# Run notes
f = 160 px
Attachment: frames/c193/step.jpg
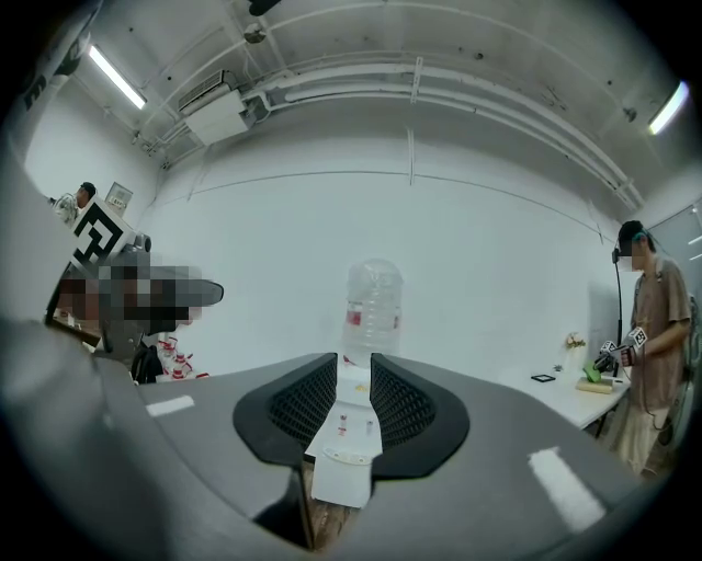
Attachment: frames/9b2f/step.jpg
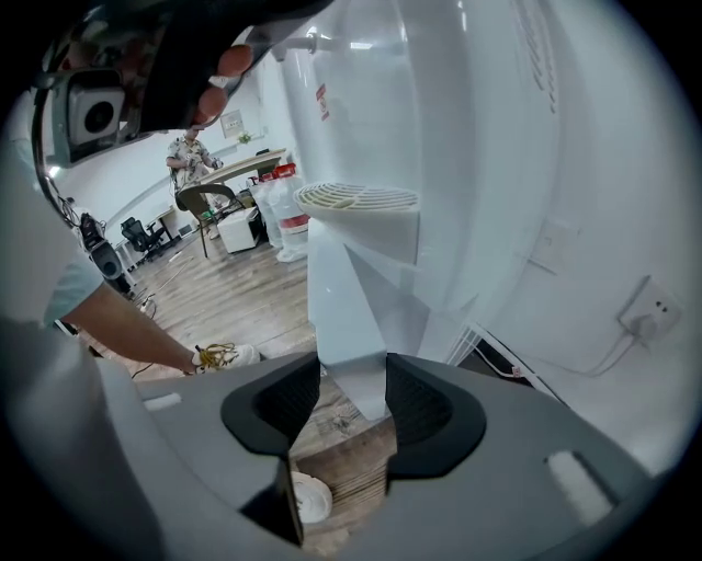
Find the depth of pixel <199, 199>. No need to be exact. Depth: 104 cm.
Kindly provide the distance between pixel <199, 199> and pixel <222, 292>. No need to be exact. Close to 90 cm.
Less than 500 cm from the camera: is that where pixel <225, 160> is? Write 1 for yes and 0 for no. 1
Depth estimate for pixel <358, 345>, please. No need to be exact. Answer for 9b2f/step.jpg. 10 cm or so.
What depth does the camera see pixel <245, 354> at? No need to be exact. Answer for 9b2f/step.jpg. Looks like 50 cm.
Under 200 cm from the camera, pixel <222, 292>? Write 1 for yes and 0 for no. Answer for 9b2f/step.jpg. 1
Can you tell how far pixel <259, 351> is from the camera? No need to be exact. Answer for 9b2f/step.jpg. Approximately 50 cm.
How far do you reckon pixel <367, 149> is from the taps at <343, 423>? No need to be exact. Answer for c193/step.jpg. roughly 175 cm
